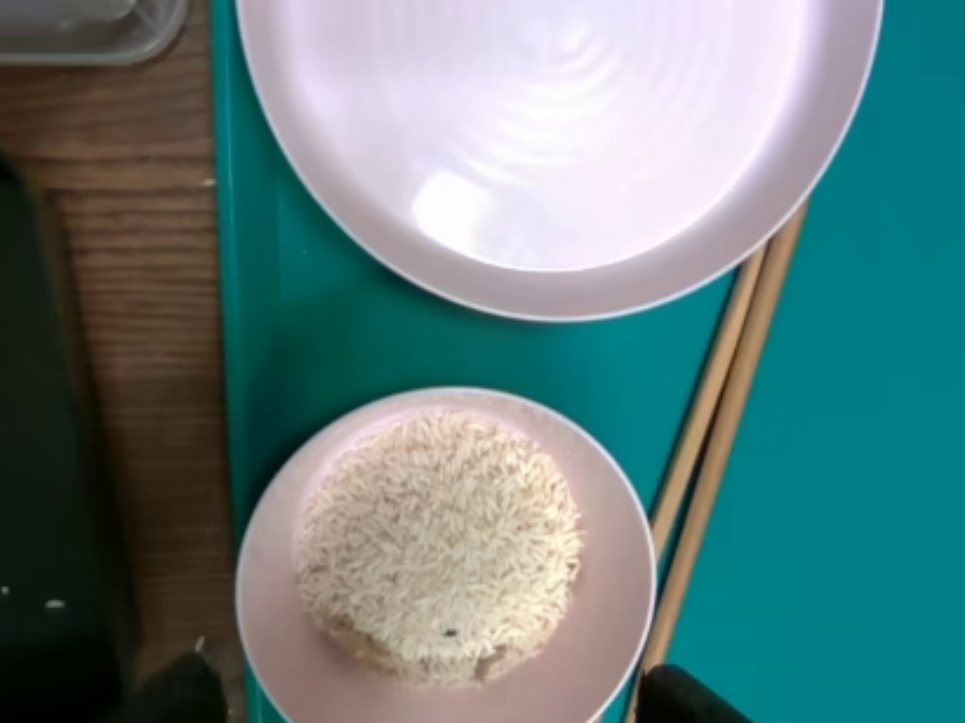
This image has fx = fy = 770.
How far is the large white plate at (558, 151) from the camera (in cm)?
22.9
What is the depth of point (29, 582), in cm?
25.0
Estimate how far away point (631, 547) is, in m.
0.227
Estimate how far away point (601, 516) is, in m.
0.238
